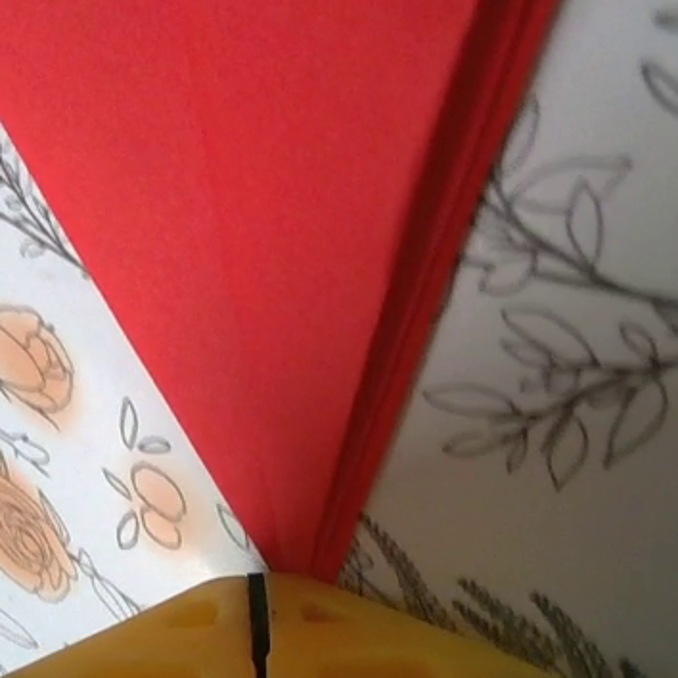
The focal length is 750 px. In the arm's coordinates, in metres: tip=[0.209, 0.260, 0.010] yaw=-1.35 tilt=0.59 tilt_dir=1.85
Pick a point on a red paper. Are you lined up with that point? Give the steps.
Red paper: at (221, 64)
Going straight down, the gripper lands at: (269, 601)
Gap right in the picture ≈ -0.004 m
Gap up in the picture ≈ 0.064 m
Picture right, in the arm's axes = (cos(yaw), sin(yaw)) = (cos(-1.35), sin(-1.35)) = (0.219, -0.976)
Picture up, in the arm's axes = (-sin(yaw), cos(yaw)) = (0.976, 0.219)
Move = gap right * picture right + gap up * picture up = -0.004 * (0.219, -0.976) + 0.064 * (0.976, 0.219) = (0.062, 0.018) m
Goal = tip + move = (0.209, 0.260) + (0.062, 0.018) = (0.271, 0.278) m
Distance to move = sqrt(0.062^2 + 0.018^2) = 0.065 m
Lined up (within 0.02 m)? 0.065 >= 0.02, so no
